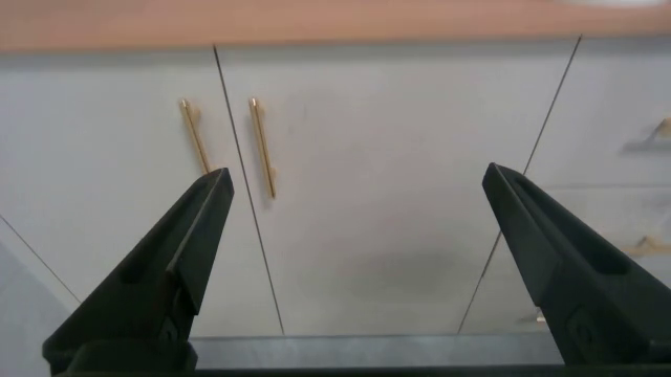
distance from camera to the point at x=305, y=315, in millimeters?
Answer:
~735 mm.
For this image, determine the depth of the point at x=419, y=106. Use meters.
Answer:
~0.404 m.
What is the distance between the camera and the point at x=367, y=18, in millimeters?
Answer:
~334 mm.
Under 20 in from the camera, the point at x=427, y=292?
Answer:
No.
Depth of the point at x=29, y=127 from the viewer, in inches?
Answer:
~16.6 in.
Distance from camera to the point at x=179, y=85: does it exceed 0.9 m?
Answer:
No.
